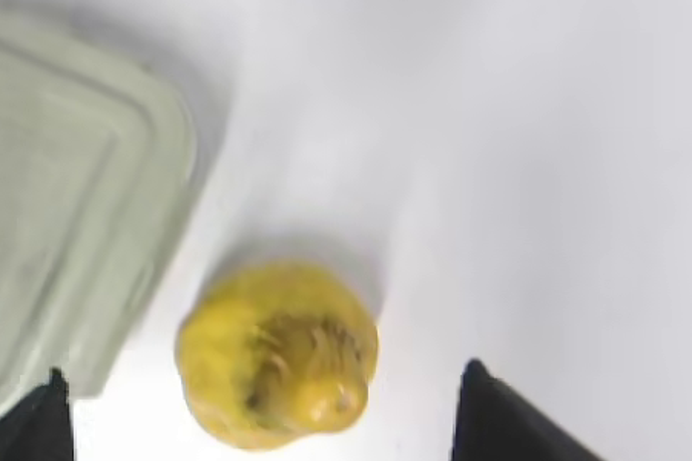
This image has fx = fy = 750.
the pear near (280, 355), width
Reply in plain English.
For the pear near (280, 355), the width is 0.077 m.
